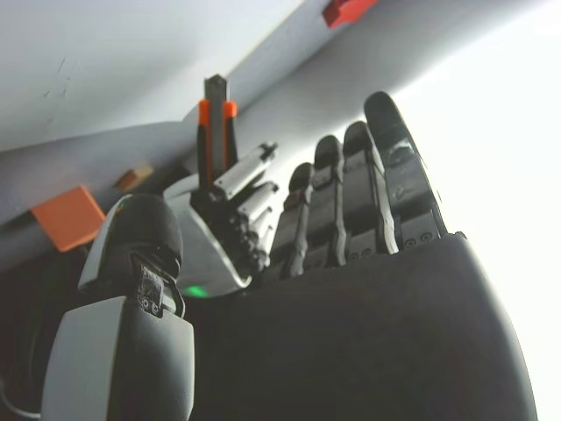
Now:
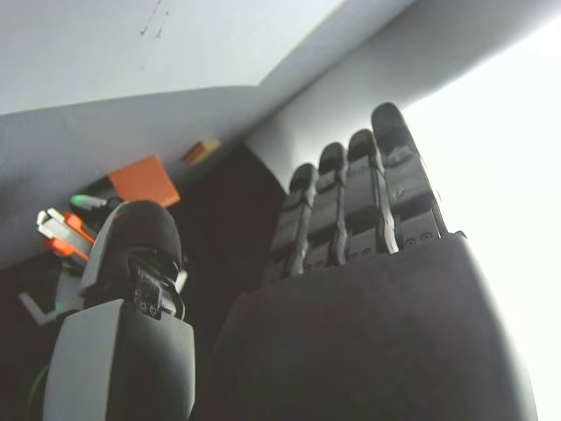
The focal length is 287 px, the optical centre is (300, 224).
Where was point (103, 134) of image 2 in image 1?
[20, 174]
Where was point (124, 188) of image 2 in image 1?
[48, 220]
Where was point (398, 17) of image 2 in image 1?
[314, 57]
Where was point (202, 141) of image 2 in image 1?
[134, 169]
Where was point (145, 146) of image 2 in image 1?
[68, 179]
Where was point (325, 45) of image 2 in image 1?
[246, 83]
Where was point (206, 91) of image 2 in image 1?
[127, 129]
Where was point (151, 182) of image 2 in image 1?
[78, 214]
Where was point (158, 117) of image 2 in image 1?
[78, 154]
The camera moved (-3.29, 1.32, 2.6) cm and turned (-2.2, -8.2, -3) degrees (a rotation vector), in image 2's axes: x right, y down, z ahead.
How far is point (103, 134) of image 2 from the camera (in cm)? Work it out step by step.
In image 1: (20, 174)
Lens distortion: small
Without the rotation = (20, 174) rotated by (2.2, 8.2, 3) degrees = (92, 157)
Parallax in y = 157 - 134 = 23 px
Pixels from centre = 157 - 224 = -67 px
Depth = (focal length * move down - pixels from centre * move ahead) / parallax = (287 * 1.32 - (-67) * 2.6) / 23 = (378.84 - (-174.2)) / 23 = 553.04 / 23 = 24.0 cm
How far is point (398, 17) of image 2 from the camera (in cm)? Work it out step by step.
In image 1: (314, 57)
Lens distortion: small
Without the rotation = (314, 57) rotated by (2.2, 8.2, 3) degrees = (366, 40)
Parallax in x = 366 - 398 = -32 px
Pixels from centre = 366 - 300 = 66 px
Depth = (focal length * move right - pixels from centre * move ahead) / parallax = (287 * (-3.29) - 66 * 2.6) / (-32) = (-944.23 - 171.6) / (-32) = -1115.83 / (-32) = 34.9 cm
